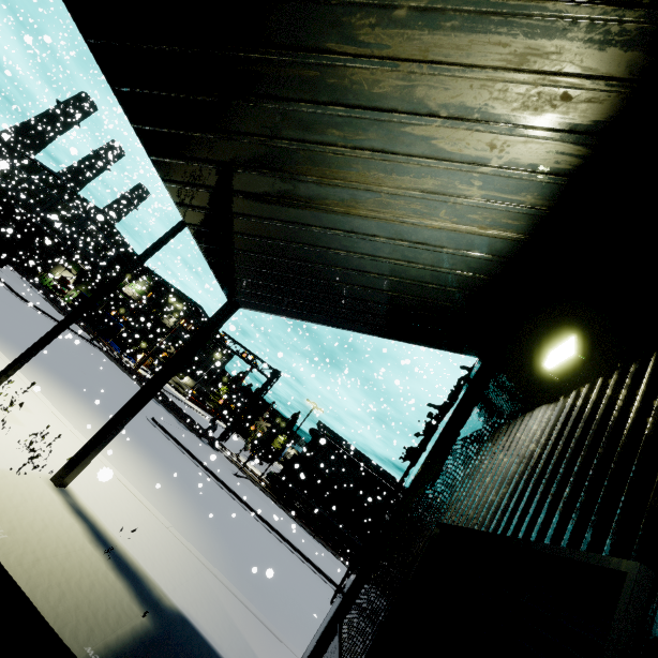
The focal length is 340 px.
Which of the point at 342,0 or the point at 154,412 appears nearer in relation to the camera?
the point at 342,0

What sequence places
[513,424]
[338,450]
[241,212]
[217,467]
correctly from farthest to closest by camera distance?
[338,450], [217,467], [241,212], [513,424]

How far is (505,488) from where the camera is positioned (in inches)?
117

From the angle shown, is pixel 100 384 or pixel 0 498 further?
pixel 100 384

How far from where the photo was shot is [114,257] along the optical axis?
6418 cm

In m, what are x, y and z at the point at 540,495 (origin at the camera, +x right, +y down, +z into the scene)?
(1.46, 1.15, 2.38)

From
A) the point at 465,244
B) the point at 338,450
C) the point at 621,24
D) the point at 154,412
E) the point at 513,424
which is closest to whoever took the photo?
the point at 621,24

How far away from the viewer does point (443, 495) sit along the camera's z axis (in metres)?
4.66

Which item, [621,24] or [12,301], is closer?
[621,24]

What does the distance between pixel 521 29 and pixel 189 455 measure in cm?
2260

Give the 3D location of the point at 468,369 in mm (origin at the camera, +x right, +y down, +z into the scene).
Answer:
(3316, 952, 8178)

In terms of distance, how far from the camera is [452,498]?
4.18 meters

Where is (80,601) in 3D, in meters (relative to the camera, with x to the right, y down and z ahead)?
(-3.47, 3.81, 4.71)

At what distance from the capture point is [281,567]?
564 inches

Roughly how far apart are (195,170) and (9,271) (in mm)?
47924

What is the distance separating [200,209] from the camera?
5821 mm

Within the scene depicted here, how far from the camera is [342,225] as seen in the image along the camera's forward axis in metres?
5.35

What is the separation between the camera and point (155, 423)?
21.5 m

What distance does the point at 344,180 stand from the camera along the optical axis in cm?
460

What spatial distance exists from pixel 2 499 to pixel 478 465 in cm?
714

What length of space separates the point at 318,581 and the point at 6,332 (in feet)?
61.8

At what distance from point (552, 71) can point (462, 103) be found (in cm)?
74

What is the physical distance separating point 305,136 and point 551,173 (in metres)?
2.83
